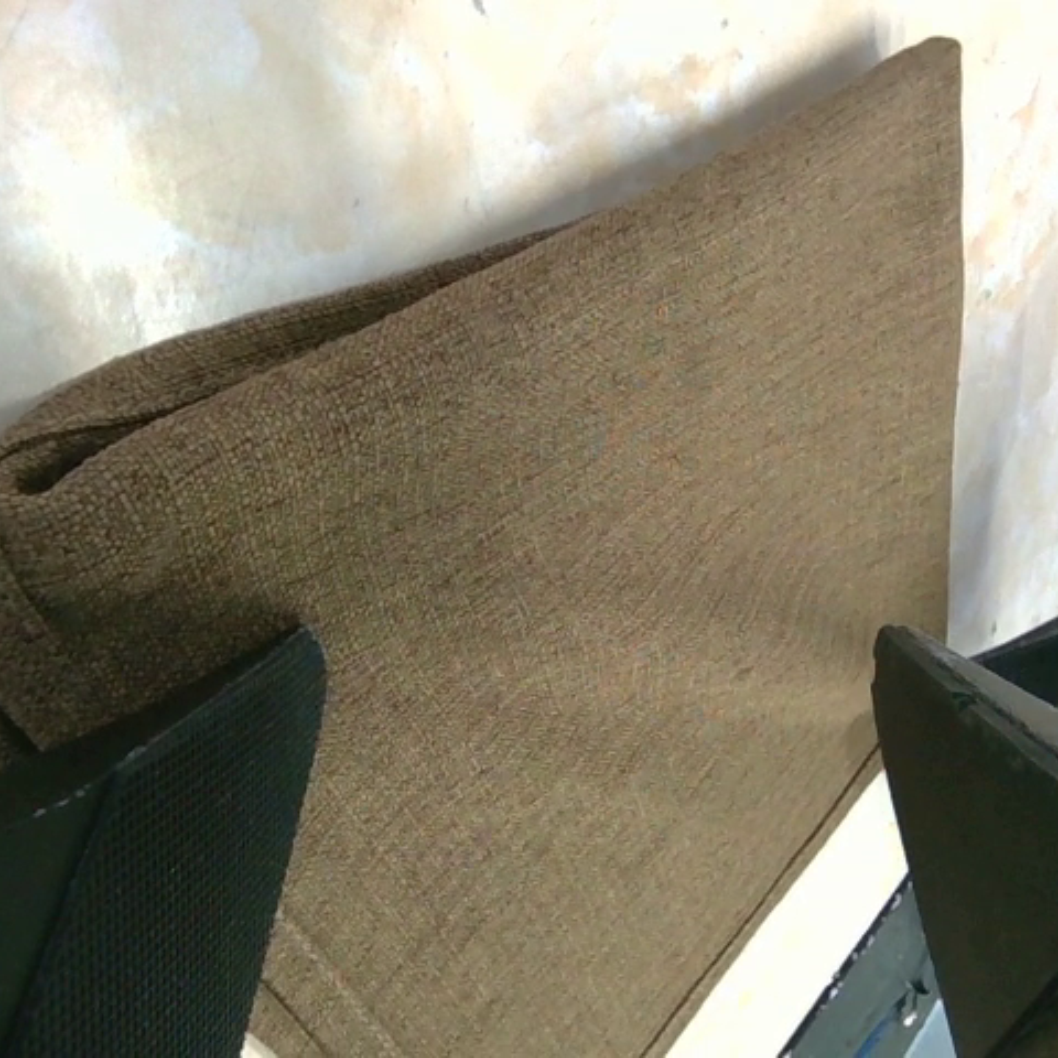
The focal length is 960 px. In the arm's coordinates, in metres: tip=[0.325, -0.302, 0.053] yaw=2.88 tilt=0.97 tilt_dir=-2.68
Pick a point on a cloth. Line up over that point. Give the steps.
Cloth: pixel (556, 463)
Where the gripper would land: (465, 603)
Error right in the picture ≈ 0.021 m
Error up in the picture ≈ 0.022 m
Picture right, in the arm's axes = (cos(yaw), sin(yaw)) = (cos(2.88), sin(2.88)) = (-0.966, 0.259)
Picture up, in the arm's axes = (-sin(yaw), cos(yaw)) = (-0.259, -0.966)
Move = error right × picture right + error up × picture up = 0.021 × (-0.966, 0.259) + 0.022 × (-0.259, -0.966) = (-0.026, -0.016) m
New position = tip + move = (0.325, -0.302) + (-0.026, -0.016) = (0.299, -0.318) m
Length of the move = √((-0.026)² + (-0.016)²) = 0.031 m
Lined up before moving (within 0.02 m)? 0.031 ≥ 0.02, so no
